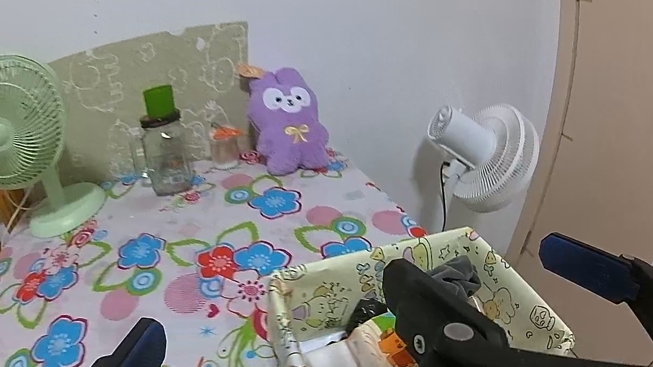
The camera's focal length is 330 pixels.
What is the depth value of the green lid near [161, 97]? Answer in metres. Number only.

0.477

Could you tell me the width of the purple plush rabbit near [284, 107]? Answer in metres. Number only.

0.118

From the camera, how far is the purple plush rabbit near [284, 107]? Answer in metres. Number only.

0.581

